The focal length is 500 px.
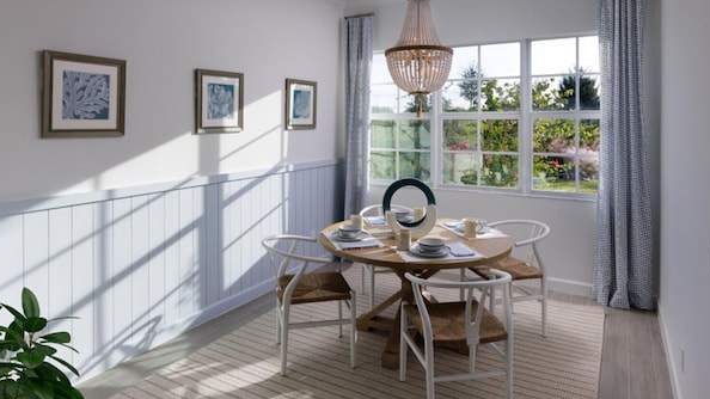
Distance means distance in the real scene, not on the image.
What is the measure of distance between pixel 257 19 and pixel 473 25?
197 centimetres

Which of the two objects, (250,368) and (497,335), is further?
(250,368)

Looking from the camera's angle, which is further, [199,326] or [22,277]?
[199,326]

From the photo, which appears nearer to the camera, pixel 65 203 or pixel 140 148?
pixel 65 203

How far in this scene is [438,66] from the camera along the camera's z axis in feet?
9.65

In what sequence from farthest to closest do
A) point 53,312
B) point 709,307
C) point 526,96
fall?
point 526,96 > point 53,312 > point 709,307

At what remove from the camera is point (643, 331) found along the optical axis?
11.7 feet

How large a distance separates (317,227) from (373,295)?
1337 millimetres

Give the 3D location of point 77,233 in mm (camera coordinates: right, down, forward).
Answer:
(-1539, 188, 2785)

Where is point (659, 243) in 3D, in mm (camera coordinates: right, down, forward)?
(2404, 344, 3986)

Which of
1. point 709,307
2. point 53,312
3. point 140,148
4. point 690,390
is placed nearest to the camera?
point 709,307

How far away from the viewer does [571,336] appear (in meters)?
3.49

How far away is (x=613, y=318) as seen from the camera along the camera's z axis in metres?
3.82

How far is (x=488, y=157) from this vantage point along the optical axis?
4734mm

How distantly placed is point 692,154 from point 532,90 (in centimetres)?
231

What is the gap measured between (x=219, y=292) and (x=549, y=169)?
9.82 ft

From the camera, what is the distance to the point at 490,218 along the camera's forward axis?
473 centimetres

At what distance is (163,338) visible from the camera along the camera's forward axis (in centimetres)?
339

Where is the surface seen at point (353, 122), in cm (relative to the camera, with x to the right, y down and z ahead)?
(-2, -80, 519)

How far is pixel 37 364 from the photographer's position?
1.48 meters

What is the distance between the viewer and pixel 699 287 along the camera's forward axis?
2.01 metres

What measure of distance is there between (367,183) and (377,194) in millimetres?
185

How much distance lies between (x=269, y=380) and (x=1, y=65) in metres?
2.12
